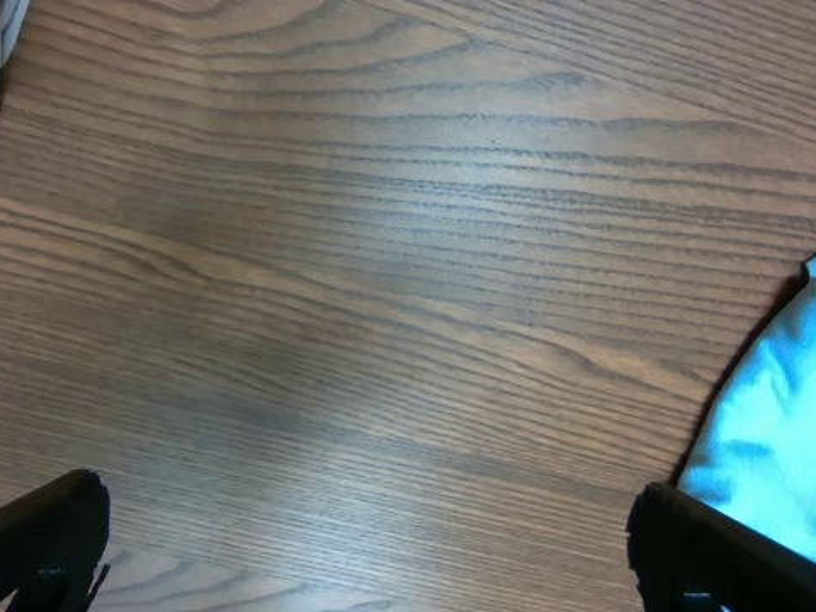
If the hand keeps moving straight where it points, how far until the fingertips are level with the fabric at (803, 453)? (Unit: millimeters) Answer: 150
Which side of the fingers is the fabric at (803, 453) on, and how far over? (Unit: millimeters) Answer: right: 222
